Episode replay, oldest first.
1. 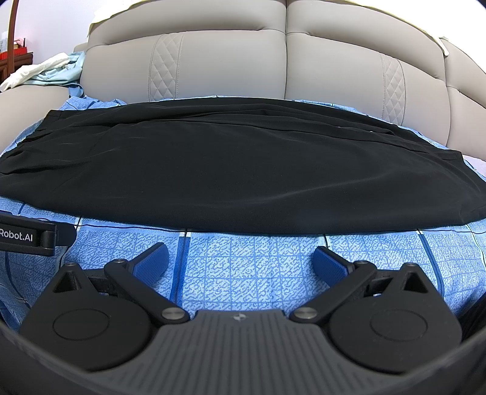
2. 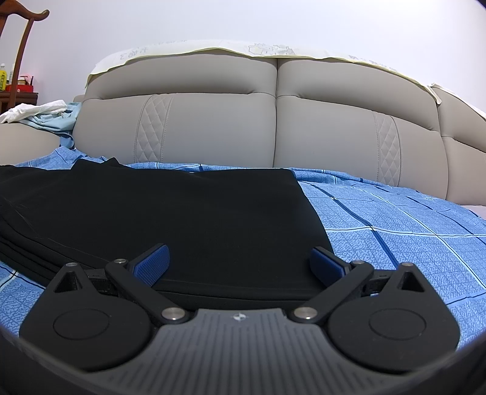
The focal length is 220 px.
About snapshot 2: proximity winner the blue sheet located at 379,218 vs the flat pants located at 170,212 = The flat pants.
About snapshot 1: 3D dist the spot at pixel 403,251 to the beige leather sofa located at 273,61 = 0.586 m.
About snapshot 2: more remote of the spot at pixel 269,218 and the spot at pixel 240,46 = The spot at pixel 240,46.
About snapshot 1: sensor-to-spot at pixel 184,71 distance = 0.550 m.
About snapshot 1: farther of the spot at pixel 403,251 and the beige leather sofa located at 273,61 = The beige leather sofa located at 273,61.
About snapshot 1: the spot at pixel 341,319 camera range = 0.051 m.
